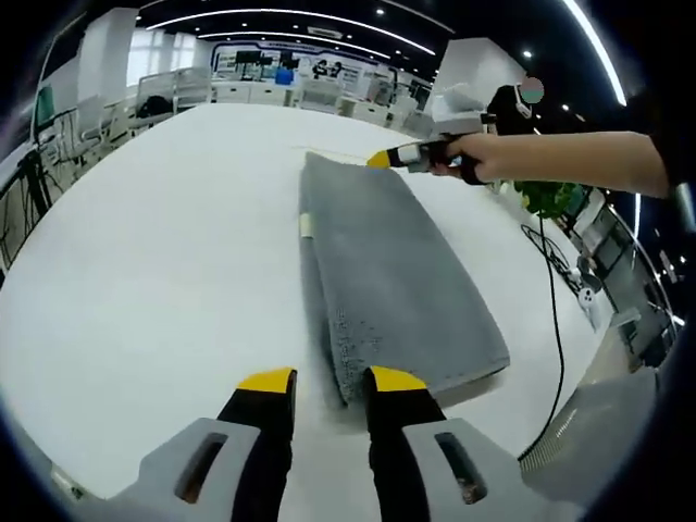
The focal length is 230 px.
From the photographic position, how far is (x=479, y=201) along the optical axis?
1.817ft

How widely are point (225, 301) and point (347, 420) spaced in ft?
0.404

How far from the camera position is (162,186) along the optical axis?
9.31 inches

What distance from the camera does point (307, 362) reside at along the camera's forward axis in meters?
0.148

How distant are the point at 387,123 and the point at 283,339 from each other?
117.36 inches

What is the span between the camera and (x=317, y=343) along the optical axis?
0.160 m

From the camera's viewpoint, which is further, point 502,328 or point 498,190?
point 498,190

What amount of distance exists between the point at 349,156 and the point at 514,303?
0.432 m

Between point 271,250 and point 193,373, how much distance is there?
131mm

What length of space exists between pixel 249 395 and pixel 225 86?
2943mm

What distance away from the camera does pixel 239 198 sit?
25.7 centimetres

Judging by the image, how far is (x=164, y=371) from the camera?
4.24 inches

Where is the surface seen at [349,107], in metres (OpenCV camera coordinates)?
(0.093, -1.862, 2.262)

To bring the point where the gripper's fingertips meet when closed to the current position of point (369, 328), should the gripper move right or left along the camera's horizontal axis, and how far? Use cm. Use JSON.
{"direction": "right", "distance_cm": 2.1}

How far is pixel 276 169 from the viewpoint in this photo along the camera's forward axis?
13.16 inches

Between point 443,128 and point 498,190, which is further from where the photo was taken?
point 498,190

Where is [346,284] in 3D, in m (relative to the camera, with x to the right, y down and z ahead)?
(0.004, 0.015, 0.177)

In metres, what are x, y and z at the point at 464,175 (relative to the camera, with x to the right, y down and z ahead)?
(0.168, -0.122, 0.265)

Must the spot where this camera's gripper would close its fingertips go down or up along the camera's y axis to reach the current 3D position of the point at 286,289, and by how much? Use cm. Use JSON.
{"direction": "up", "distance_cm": 3.0}

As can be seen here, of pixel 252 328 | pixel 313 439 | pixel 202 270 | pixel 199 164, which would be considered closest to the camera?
pixel 313 439

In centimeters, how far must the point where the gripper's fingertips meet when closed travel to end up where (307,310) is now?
6.0

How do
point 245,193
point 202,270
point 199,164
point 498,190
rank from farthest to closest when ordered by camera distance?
1. point 498,190
2. point 199,164
3. point 245,193
4. point 202,270

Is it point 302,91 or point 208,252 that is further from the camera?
point 302,91

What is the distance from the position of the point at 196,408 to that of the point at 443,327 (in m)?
0.188

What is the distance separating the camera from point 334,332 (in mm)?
144

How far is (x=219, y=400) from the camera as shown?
4.35 inches

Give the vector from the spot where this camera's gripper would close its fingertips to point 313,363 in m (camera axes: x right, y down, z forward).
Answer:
(-0.017, 0.018, 0.024)
